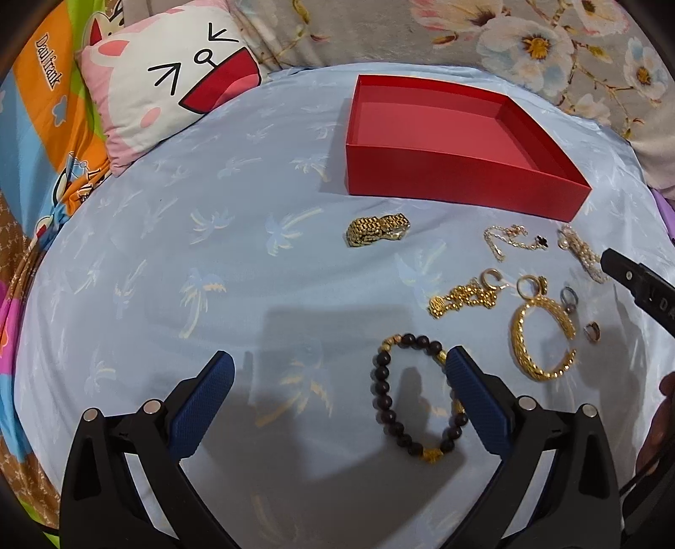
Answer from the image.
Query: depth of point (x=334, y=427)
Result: 120 millimeters
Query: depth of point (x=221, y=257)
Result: 186 millimeters
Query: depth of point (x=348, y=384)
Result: 132 millimeters
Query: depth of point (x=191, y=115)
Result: 351 millimeters
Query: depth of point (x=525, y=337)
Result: 136 millimeters
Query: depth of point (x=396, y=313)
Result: 154 millimeters
